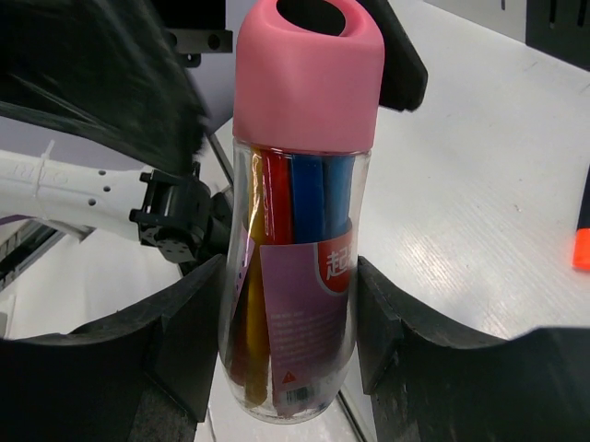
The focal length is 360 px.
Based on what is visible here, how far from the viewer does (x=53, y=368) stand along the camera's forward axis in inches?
1.90

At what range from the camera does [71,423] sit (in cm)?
5.5

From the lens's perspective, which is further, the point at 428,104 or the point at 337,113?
the point at 428,104

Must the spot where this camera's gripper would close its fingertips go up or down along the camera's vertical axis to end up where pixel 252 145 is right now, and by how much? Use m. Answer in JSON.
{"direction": "up", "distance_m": 0.039}

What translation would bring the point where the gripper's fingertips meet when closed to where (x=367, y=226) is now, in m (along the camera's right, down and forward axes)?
(0.080, -0.010, 0.271)

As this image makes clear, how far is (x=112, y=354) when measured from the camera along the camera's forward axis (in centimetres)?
6.0

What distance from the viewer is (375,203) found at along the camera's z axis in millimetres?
427

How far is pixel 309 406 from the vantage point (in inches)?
4.61

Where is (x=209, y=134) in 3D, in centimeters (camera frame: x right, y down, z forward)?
(-17.8, -15.9, 68.8)

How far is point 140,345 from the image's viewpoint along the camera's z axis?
7.0cm

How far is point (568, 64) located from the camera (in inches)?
15.44

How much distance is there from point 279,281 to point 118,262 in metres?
0.59

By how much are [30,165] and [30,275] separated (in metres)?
0.50

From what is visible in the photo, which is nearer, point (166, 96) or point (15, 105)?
point (166, 96)

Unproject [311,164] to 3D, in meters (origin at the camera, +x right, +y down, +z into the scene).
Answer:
(0.002, -0.015, 0.098)

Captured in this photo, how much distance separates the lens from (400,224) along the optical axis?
0.40 metres

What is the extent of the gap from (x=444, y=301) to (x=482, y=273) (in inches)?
1.75

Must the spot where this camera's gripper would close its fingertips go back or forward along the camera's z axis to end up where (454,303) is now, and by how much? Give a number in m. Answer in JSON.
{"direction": "forward", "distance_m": 0.190}

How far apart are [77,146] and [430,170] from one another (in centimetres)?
57.3

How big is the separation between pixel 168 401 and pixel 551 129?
428mm

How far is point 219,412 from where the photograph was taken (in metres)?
0.40

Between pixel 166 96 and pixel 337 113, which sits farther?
pixel 337 113

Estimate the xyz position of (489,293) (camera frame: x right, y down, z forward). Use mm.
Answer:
(171, 69, 329)

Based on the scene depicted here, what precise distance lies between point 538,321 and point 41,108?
35.8 cm

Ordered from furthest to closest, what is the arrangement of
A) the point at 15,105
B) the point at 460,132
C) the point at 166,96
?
the point at 460,132 > the point at 15,105 > the point at 166,96

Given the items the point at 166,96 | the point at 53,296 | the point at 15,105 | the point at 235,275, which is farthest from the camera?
the point at 53,296

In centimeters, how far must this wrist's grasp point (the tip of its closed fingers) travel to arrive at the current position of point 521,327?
25.9
